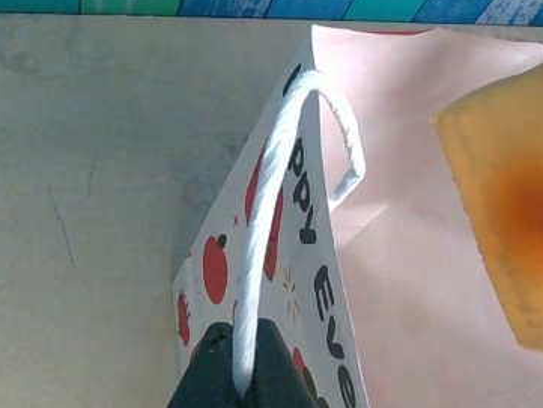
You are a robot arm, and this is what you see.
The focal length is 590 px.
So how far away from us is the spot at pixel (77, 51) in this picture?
Roughly 483 mm.
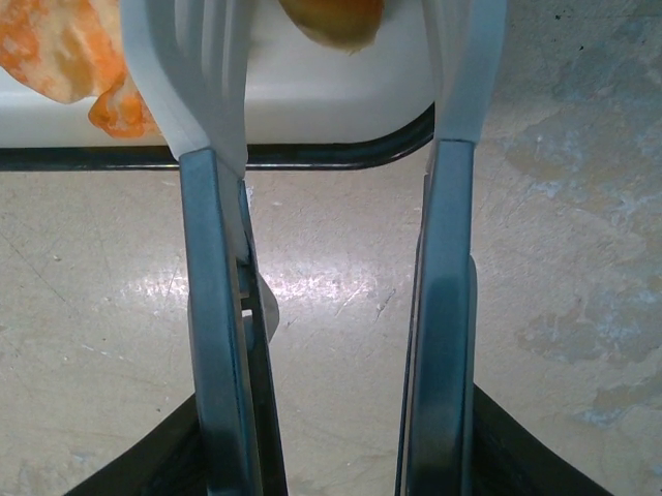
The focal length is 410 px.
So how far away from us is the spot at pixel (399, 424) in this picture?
Roughly 208 mm.
